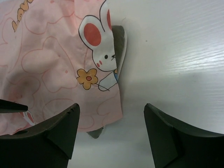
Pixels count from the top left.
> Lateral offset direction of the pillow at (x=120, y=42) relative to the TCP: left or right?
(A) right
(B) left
(A)
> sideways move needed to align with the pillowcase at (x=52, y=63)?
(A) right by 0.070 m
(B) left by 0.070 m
(B)
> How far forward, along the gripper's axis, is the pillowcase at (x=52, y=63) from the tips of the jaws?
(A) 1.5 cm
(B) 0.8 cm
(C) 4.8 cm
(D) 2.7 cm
(C)
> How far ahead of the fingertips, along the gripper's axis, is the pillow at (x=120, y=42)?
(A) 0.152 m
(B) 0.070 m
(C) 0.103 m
(C)
